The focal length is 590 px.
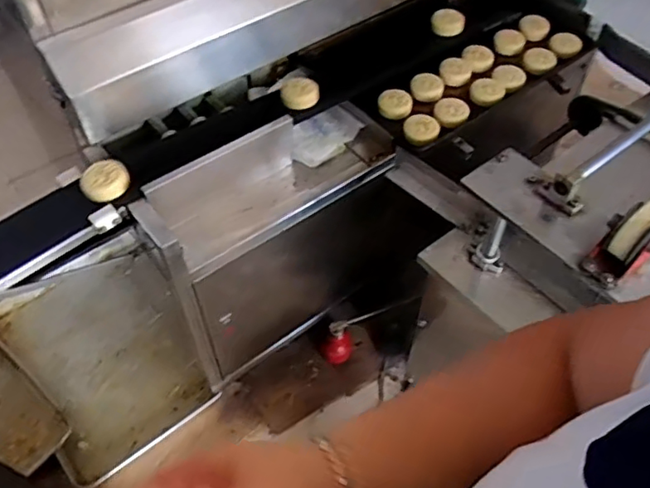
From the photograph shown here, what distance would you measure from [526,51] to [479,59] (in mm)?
124

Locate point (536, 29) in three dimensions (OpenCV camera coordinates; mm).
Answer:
(538, -547, 1489)

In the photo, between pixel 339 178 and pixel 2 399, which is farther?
pixel 2 399

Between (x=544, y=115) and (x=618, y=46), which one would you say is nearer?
(x=618, y=46)

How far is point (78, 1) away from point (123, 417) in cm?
100.9

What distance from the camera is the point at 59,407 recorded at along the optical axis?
147.7 cm

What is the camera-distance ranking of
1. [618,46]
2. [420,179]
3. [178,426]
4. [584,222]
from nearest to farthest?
[584,222] < [420,179] < [618,46] < [178,426]

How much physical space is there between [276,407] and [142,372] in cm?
36.6

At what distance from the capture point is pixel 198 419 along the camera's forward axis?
1461 millimetres

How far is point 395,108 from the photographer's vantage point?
124.2 cm

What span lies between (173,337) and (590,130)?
1.18m

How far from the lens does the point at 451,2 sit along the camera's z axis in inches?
57.44

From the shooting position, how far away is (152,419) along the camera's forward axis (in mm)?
1500

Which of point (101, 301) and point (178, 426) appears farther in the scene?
point (101, 301)

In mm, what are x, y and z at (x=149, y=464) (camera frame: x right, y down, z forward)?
(-424, 533, 1435)

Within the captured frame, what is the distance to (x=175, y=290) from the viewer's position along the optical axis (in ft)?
3.53

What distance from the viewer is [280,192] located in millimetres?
1146

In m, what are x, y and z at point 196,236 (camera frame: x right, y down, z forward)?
(-0.229, -0.013, 1.050)

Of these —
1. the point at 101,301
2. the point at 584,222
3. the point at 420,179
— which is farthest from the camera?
the point at 101,301

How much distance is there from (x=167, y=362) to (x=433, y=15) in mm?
1111

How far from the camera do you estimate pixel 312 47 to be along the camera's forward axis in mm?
1330

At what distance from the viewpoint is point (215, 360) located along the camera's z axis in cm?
131.9

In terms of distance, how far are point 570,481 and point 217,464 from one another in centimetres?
23.2
